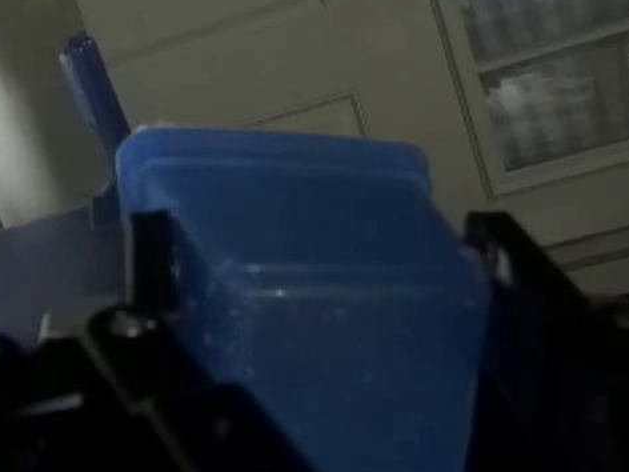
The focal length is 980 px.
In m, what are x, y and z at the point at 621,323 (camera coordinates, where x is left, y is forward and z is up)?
(-0.038, 0.134, -0.011)

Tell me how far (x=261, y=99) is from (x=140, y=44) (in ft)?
0.634

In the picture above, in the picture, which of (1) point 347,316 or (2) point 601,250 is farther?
(2) point 601,250

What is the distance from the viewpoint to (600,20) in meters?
1.417

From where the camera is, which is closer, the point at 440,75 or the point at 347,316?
the point at 347,316

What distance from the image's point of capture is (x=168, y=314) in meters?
0.137

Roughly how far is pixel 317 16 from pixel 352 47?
0.065m

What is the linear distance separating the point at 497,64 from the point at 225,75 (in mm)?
382

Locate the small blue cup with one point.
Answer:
(312, 331)

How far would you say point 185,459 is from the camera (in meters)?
0.093

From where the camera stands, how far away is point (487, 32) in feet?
4.642

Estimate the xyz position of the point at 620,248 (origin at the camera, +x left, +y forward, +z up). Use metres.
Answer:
(-0.427, 1.500, -0.014)

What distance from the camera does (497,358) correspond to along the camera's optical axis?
0.159 meters

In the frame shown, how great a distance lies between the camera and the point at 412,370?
0.160 meters

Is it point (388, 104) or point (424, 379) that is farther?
point (388, 104)

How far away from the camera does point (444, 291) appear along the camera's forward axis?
161 millimetres

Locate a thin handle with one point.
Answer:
(91,91)

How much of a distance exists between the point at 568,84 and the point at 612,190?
0.537 feet

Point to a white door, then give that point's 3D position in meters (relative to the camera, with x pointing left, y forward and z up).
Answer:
(412, 51), at (-0.134, 1.389, 0.258)

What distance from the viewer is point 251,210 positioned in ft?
0.552
